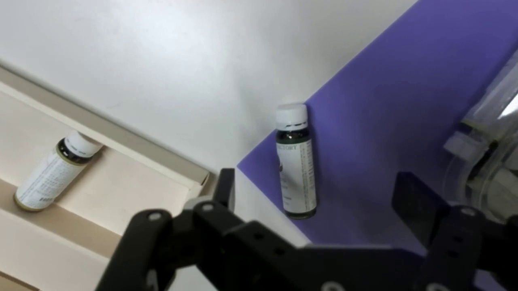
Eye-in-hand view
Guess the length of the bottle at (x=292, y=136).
8.0 centimeters
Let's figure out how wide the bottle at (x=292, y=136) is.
2.2 centimeters
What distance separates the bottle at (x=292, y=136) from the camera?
19.3 centimeters
